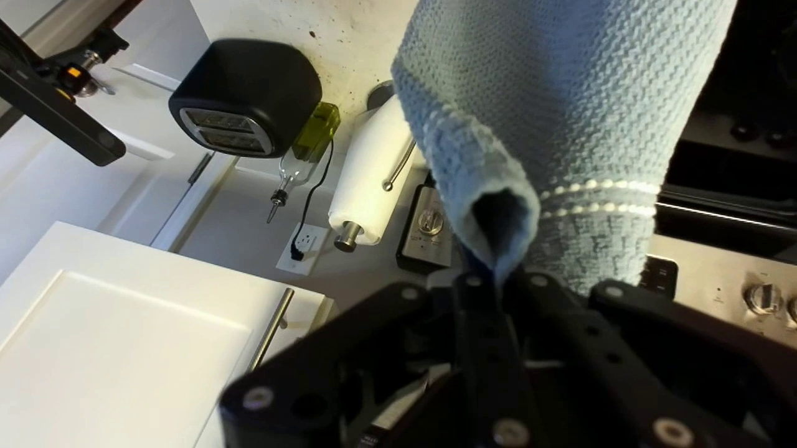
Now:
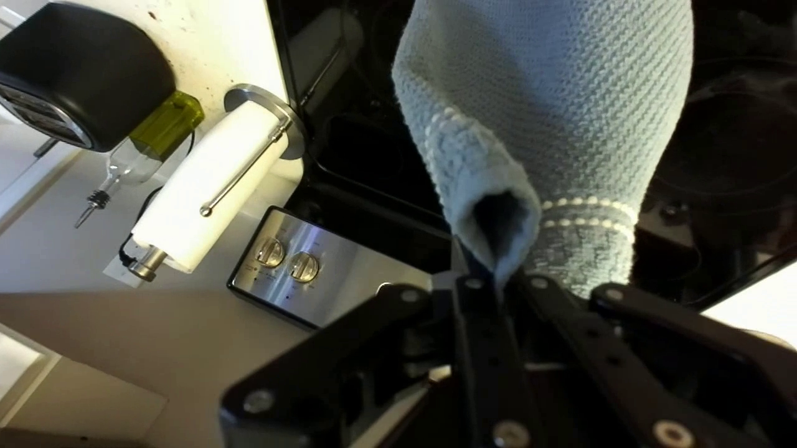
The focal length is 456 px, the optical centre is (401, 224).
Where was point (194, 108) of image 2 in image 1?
[334, 115]
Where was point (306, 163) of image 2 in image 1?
hidden
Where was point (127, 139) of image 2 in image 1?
[291, 146]
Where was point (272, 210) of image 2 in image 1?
[421, 187]
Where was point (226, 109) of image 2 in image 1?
[370, 107]
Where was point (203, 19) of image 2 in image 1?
[362, 28]
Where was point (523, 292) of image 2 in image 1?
on the gripper
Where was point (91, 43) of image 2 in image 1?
[263, 66]
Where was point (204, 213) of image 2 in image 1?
[387, 187]
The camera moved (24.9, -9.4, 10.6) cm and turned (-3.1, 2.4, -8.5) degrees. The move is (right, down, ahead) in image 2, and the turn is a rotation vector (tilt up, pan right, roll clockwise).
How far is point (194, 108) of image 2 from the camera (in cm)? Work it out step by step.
Match in image 1: (334, 115)
Lens distortion: small
Corrected for the turn = (334, 115) rotated by (3.1, -2.4, 8.5) degrees = (332, 77)
Disparity in x = 332 − 194 = 138 px
Pixels from centre = 332 − 401 = -69 px
Depth = (focal length × move right − pixels from centre × move ahead) / disparity = (456 × 24.9 − (-69) × 10.6) / 138 = (11354.4 − (-731.4)) / 138 = 12085.8 / 138 = 87.6 cm
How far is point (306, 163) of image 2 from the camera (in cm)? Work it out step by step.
Match in image 1: hidden, so can't triangulate
Depth by eye ≈ 88.2 cm
